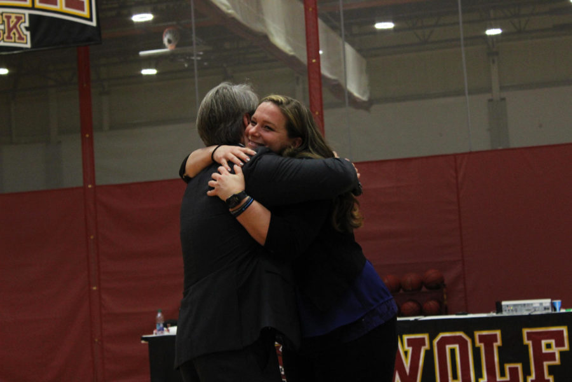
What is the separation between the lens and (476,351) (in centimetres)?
595

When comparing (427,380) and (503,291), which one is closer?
(427,380)

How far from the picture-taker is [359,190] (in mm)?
2479

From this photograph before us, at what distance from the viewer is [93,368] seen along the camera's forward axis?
856 centimetres

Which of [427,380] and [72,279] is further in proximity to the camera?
[72,279]

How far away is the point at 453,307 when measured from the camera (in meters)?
7.77

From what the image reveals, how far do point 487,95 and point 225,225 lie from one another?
20.5 feet

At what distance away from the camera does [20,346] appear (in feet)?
28.6

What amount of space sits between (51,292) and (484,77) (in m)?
5.46

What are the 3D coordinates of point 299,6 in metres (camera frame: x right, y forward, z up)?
(0.15, 8.48, 2.09)

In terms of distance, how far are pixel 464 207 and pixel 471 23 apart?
1984 millimetres

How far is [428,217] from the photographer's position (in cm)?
799

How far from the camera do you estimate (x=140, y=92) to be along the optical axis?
888 centimetres

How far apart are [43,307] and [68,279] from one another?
43cm

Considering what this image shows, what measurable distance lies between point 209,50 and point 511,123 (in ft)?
11.4

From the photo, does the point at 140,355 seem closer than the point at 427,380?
No

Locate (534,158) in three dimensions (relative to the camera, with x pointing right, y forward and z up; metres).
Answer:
(2.60, 7.82, 0.34)

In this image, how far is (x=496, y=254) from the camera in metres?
7.81

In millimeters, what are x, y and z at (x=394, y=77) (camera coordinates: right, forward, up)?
(1196, 8211, 1245)

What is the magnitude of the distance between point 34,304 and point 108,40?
323 centimetres

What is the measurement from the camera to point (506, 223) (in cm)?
784
